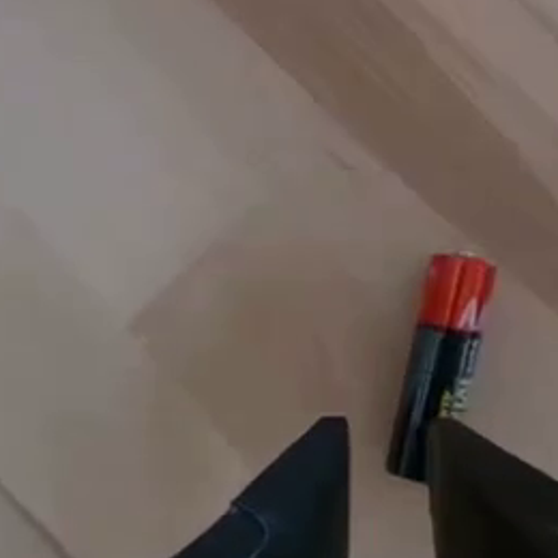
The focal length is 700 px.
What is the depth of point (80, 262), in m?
0.158
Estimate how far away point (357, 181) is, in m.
0.156
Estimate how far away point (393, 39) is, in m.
0.154
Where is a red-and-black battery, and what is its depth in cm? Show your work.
Pixel: (458, 284)
Opposite edges: (415, 480), (465, 253)
Size in pixels = √((465 − 415)² + (480 − 253)²) = 232 px
Actual size ≈ 4.9 cm
Distance = focal length × actual size ÷ size in pixels = 700 × 4.9 ÷ 232 = 14.8 cm
